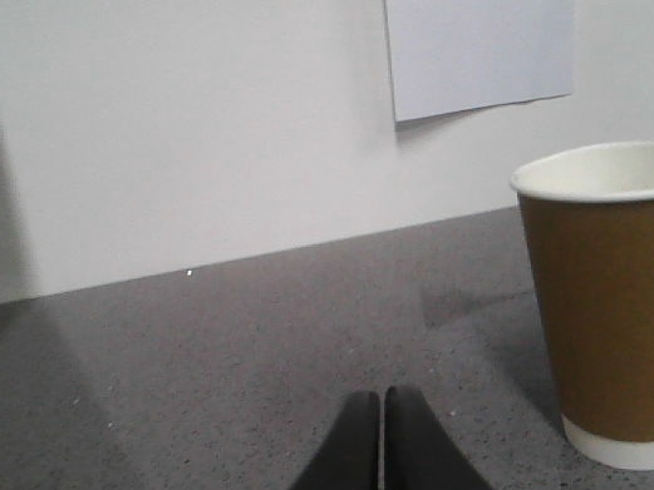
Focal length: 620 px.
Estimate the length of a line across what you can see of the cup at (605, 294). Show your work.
True size ≈ 14.6 cm
Edge pixels: (579, 452), (632, 142)
Size in the image = √((632 − 579)² + (452 − 142)²) = 314 px
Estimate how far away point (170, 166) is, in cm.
62.6
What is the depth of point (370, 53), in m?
0.619
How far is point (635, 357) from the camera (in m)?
0.245
